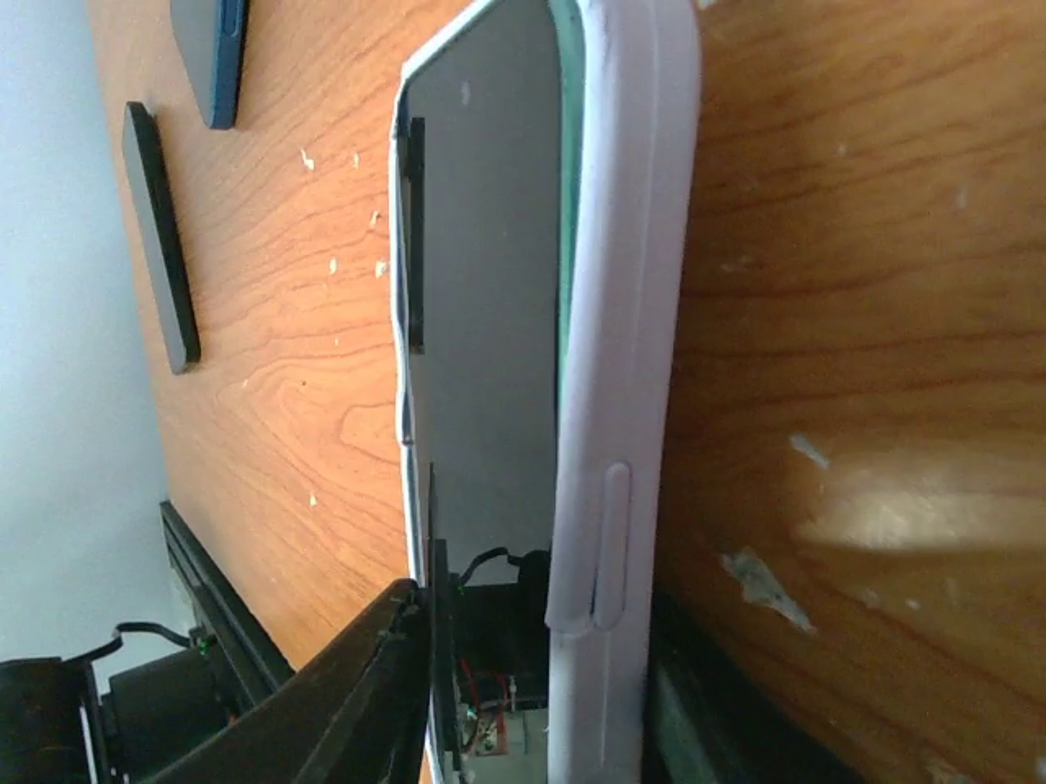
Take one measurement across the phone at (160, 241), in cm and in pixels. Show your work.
Real span ≈ 14.8 cm
Edge pixels: (132, 101), (187, 370)
Span in the image = √((187 − 132)² + (370 − 101)²) = 275 px
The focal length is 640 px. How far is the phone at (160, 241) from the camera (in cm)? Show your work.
Distance = focal length × real span ÷ span in the image = 640 × 14.8 ÷ 275 = 34.4 cm
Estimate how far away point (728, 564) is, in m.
0.08
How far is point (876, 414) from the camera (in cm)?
6.5
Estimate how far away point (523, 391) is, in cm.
7.7
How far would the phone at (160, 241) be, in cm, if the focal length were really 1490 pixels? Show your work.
Distance = focal length × real span ÷ span in the image = 1490 × 14.8 ÷ 275 = 80.2 cm
